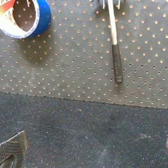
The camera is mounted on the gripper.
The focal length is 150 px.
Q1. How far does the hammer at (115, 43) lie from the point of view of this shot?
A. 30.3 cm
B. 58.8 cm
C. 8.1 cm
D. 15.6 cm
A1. A

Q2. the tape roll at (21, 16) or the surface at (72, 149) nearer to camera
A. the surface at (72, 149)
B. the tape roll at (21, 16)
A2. A

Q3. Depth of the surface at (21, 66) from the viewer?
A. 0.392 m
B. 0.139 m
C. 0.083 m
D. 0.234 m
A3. A

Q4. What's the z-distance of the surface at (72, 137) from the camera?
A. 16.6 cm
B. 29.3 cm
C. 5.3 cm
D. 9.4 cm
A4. B

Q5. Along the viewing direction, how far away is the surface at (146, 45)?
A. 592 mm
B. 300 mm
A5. B

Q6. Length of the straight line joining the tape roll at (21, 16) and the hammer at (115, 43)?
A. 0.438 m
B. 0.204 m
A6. B

